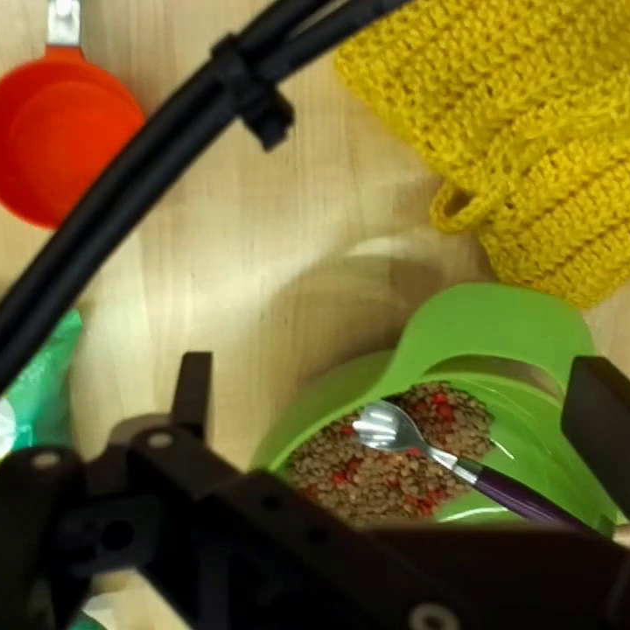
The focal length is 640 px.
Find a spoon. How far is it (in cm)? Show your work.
Pixel: (502, 488)
Endpoints: (359, 416), (561, 507)
Span in the image = sqrt((561 - 359)^2 + (507 - 416)^2) = 222 px
Actual span: about 12.9 cm
Depth = focal length * actual span / span in the image = 640 * 12.9 / 222 = 37.2 cm
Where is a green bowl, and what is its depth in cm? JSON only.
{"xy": [493, 320], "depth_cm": 27.6}
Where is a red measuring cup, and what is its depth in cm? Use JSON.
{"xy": [52, 145], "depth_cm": 30.2}
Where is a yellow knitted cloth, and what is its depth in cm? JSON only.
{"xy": [591, 148], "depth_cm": 30.5}
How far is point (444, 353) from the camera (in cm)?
25.9
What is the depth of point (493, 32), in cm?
26.2
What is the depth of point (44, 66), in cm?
27.5
